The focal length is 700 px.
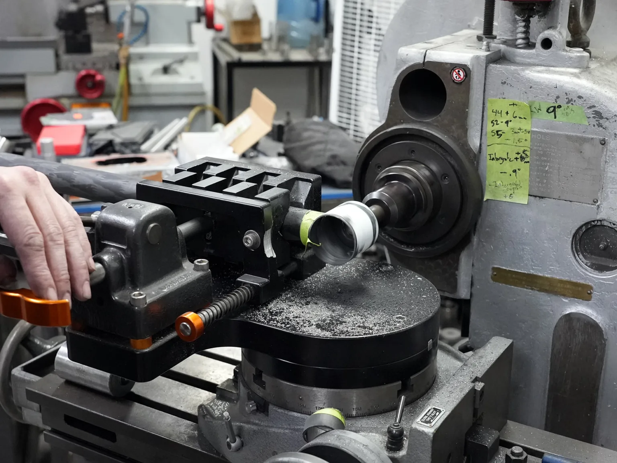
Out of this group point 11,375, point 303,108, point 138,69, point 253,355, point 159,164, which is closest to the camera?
point 253,355

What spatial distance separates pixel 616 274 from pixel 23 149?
6.38ft

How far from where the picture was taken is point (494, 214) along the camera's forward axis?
3.84 ft

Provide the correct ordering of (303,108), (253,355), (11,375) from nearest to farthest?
(253,355) < (11,375) < (303,108)

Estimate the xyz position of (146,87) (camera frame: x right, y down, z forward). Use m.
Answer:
(-0.66, -0.59, 2.84)

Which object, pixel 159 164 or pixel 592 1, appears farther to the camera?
pixel 159 164

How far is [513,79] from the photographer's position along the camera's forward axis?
1.09 metres

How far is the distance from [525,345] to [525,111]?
0.39 meters

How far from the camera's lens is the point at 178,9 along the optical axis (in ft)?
9.78

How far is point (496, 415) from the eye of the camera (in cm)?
96

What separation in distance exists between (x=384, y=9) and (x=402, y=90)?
36.4 inches

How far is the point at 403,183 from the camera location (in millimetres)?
1153

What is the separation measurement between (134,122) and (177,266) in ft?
6.01

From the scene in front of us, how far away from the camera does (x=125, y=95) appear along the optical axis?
9.26 ft

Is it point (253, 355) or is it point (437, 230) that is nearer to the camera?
point (253, 355)

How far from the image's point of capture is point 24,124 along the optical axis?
2537mm

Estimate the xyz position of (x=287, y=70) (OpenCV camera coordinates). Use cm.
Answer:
(-10, -79, 343)

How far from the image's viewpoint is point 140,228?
2.61ft

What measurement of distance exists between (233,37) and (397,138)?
2424mm

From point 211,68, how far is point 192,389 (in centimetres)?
336

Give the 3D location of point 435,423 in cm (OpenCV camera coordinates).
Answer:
(14, 21, 77)

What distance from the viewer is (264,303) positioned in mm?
933

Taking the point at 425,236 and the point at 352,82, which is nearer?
the point at 425,236
